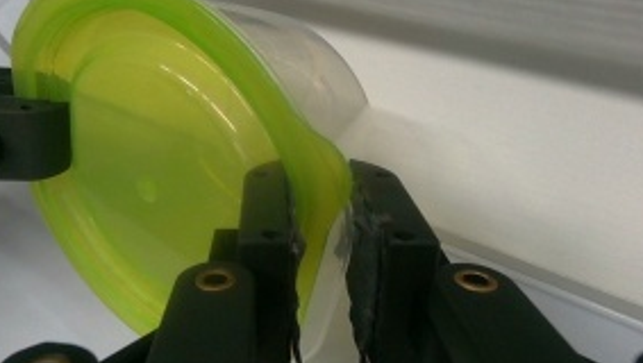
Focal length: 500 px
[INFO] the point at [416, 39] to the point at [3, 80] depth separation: 8 cm.
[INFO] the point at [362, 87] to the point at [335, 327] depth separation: 4 cm.
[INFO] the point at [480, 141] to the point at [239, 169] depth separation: 8 cm.
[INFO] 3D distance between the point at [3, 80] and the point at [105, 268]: 7 cm.
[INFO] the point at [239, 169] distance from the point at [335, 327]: 8 cm.
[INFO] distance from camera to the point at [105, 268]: 16 cm.
